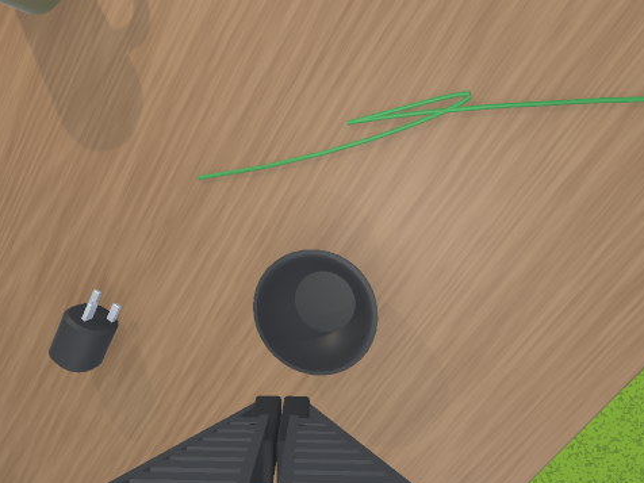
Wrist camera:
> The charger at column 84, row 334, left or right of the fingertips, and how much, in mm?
182 mm to the left
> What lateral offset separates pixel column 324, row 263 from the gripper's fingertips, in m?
0.014 m to the right
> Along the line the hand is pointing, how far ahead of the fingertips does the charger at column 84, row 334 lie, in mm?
232 mm
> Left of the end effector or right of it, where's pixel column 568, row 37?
right
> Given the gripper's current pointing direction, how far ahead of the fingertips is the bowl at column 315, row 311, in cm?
21.7 cm
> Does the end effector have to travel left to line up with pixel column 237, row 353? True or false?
true
